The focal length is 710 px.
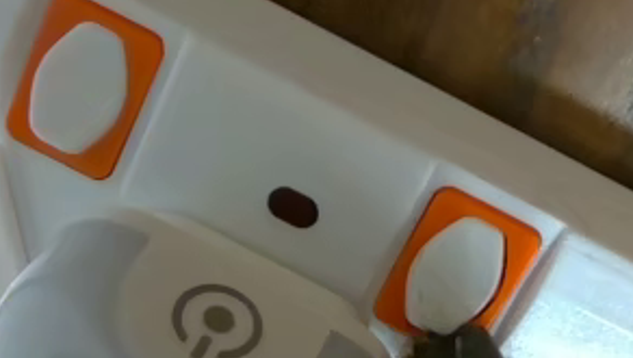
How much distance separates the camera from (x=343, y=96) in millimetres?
92

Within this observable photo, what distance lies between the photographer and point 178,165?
9.7cm

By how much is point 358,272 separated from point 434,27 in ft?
0.118

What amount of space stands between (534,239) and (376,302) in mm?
23

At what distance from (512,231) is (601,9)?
0.032 metres

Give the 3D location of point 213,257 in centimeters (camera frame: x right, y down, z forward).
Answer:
(-1.2, 0.9, 8.6)

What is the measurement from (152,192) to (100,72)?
0.056 feet

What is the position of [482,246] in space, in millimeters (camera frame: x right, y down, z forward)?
(22, 9, 92)

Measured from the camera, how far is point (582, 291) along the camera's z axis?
0.091 metres

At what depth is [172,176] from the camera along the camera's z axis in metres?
0.098

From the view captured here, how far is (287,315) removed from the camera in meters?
0.083

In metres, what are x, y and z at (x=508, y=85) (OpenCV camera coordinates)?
(0.028, -0.013, 0.099)

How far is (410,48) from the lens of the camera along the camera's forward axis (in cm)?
10.1

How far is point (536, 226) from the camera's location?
9.0 centimetres

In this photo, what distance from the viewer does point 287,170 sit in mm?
94

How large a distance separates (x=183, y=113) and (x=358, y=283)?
0.106 ft

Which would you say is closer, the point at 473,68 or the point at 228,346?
the point at 228,346

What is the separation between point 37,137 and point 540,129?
70 millimetres

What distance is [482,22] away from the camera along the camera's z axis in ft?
0.313
